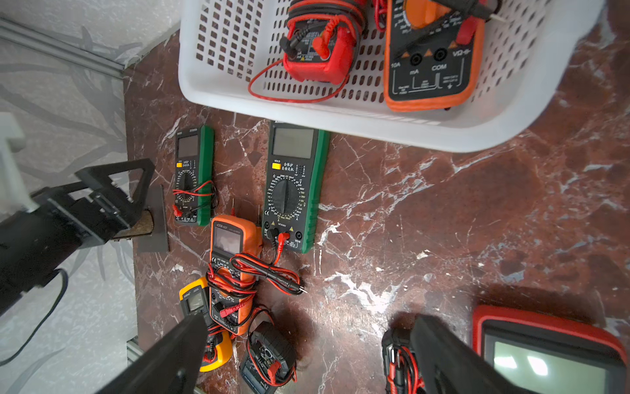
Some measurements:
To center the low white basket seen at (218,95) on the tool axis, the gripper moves 3.9 inches left and 2.9 inches up.
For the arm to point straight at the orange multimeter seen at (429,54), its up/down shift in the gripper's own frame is 4.2 inches up.
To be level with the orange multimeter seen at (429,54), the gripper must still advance 6.5 inches.
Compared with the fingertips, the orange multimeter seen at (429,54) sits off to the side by 4.2 inches right.
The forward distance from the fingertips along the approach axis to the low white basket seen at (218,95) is 8.0 inches.
